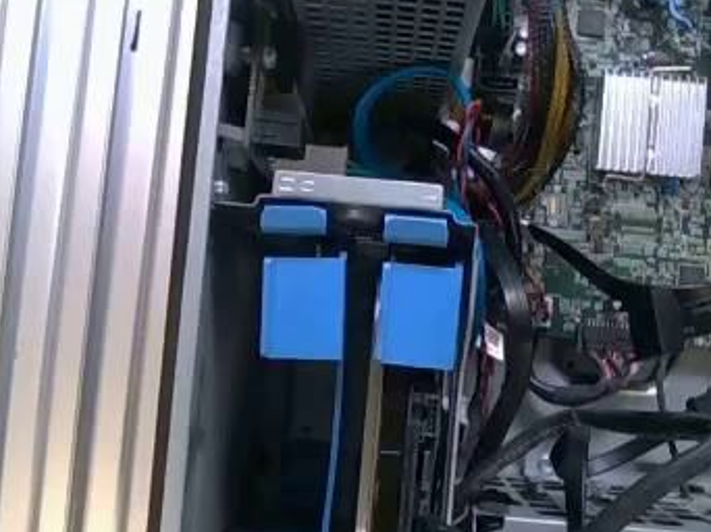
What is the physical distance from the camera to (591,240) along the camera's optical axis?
0.344 m

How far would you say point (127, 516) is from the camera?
1.176 feet

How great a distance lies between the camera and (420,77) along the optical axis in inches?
10.71

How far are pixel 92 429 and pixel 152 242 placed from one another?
0.286 feet

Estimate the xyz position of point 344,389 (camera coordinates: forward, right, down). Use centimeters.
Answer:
(23.5, -0.3, 3.6)

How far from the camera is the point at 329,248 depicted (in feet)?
0.707

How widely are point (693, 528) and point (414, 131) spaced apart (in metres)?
0.164

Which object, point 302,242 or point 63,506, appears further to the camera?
point 63,506

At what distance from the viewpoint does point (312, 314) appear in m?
0.210

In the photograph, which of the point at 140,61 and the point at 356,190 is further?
the point at 140,61

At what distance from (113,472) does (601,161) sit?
25.0 centimetres

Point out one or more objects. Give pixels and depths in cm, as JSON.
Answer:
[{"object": "disk", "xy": [420, 316], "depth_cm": 20.9}]

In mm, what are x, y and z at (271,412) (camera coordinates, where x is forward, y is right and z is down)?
(344, -35, 62)

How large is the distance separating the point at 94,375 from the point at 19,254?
0.064 metres

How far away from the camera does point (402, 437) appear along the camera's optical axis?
21.2 centimetres

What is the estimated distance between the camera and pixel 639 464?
1.121 ft

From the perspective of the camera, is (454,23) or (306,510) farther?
(306,510)

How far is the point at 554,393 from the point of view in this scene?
33.4 cm
